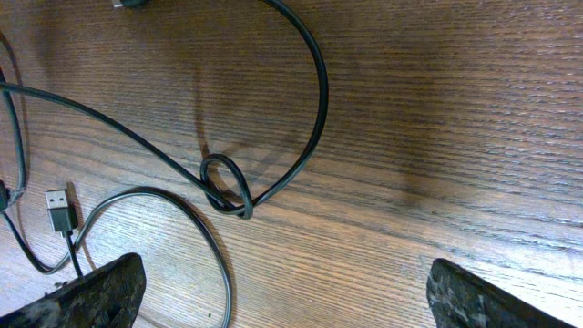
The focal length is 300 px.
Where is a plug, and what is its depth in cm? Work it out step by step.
Location: (61, 212)
Edge pixels: (55, 191), (66, 231)
Span in the image = √((66 − 55)² + (231 − 191)²) = 41 px
Physical span ≈ 3.1 cm
Distance = focal length × physical span ÷ span in the image = 300 × 3.1 ÷ 41 = 22.7 cm
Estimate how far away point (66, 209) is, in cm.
20.7
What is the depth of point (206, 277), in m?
0.174
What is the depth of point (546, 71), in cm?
9.5
